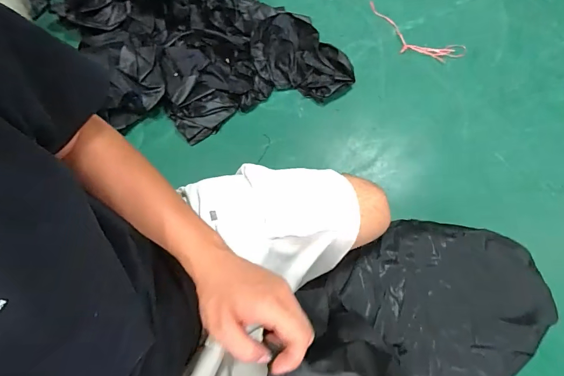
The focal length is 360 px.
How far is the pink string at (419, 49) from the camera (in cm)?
124.0
